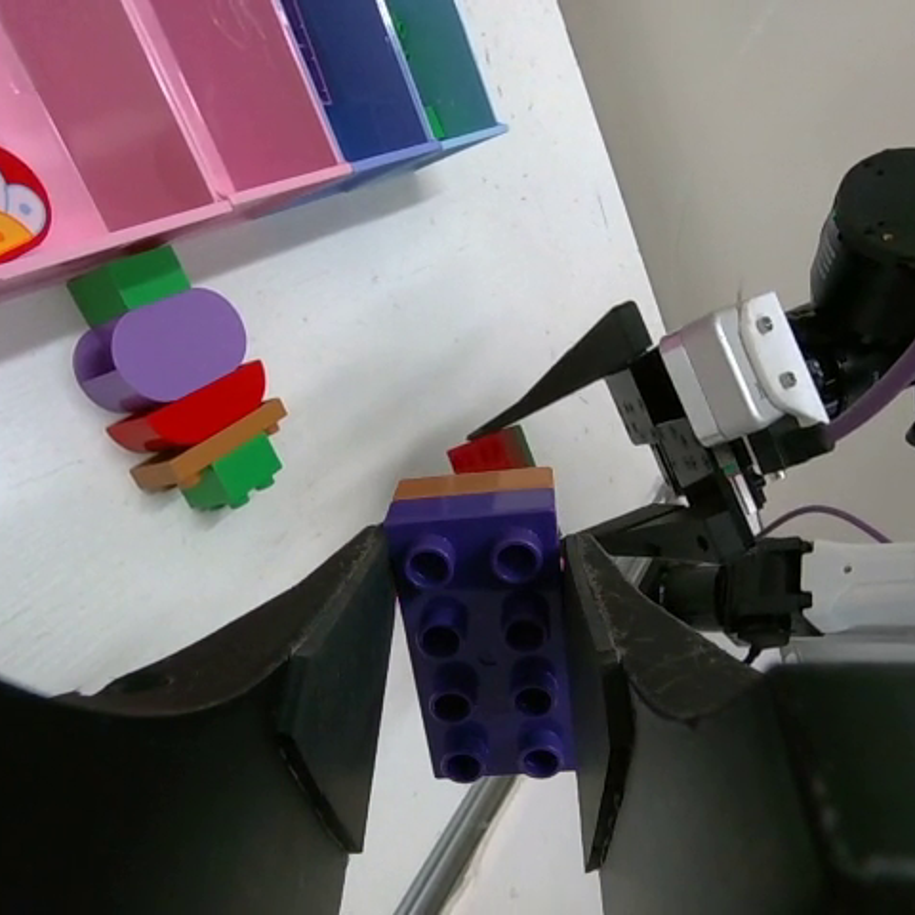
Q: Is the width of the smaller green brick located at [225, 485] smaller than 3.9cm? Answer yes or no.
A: yes
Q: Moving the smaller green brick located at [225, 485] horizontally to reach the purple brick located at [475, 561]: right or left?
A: right
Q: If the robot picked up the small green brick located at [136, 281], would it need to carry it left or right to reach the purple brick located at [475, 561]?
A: right
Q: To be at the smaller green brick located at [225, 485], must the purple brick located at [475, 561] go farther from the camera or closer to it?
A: farther
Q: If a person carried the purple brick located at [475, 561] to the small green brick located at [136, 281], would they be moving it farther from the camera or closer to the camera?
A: farther
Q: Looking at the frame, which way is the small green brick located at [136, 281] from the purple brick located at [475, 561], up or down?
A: up
